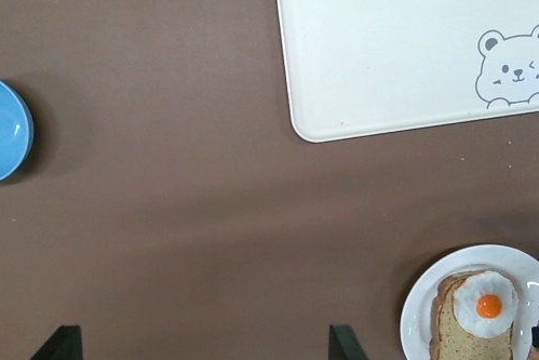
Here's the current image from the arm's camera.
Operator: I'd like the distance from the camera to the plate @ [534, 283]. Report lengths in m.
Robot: 0.574 metres
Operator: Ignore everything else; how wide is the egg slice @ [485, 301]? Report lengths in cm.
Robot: 8.8 centimetres
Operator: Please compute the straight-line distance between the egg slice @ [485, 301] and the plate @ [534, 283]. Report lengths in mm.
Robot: 81 millimetres
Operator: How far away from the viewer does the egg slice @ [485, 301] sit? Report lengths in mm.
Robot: 559 millimetres
